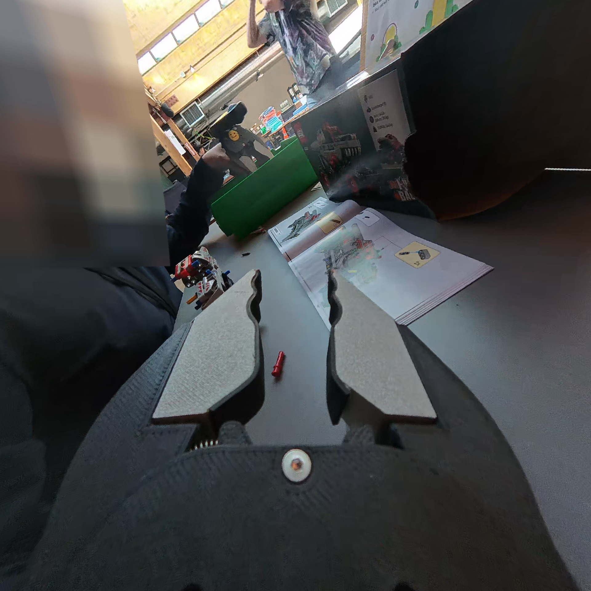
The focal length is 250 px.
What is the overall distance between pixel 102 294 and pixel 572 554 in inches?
18.76

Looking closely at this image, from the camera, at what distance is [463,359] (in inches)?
5.88

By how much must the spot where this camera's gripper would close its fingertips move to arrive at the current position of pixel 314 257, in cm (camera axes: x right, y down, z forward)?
(2.3, -3.3, 15.4)

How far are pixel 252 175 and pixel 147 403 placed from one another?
0.550 meters

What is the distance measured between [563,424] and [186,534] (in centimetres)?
15.3

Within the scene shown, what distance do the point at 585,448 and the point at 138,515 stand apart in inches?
6.25

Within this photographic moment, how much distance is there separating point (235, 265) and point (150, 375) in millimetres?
433

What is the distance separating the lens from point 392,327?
0.304ft

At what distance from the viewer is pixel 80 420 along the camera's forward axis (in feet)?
0.945

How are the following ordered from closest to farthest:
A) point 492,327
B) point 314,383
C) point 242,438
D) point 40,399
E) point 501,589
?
1. point 501,589
2. point 242,438
3. point 492,327
4. point 314,383
5. point 40,399

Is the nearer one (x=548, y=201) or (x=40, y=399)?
(x=548, y=201)

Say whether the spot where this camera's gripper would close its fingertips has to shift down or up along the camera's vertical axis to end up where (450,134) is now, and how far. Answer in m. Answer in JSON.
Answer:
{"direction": "up", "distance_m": 0.124}

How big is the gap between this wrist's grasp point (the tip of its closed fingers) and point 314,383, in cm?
9.4

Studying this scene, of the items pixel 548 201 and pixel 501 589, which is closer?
pixel 501 589

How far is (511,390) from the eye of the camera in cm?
12.7

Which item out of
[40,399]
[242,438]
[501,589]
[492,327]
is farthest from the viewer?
[40,399]

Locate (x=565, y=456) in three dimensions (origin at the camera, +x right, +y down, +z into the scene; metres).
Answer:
(0.112, 0.067, 0.102)

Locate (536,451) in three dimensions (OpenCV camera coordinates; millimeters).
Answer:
(105, 68, 108)

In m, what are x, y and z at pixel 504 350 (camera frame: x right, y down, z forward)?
(0.119, 0.031, 0.141)

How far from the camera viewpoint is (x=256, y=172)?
53.1 cm

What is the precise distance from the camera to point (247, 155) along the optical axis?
0.641 m

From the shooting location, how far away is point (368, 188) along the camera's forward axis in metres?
0.326

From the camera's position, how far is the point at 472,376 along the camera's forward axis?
0.461 ft

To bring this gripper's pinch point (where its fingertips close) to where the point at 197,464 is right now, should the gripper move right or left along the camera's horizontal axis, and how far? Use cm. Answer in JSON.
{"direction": "left", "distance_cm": 1.9}

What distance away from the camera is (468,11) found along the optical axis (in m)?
0.144

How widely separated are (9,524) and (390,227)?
44.5cm

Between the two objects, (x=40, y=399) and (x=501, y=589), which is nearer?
(x=501, y=589)
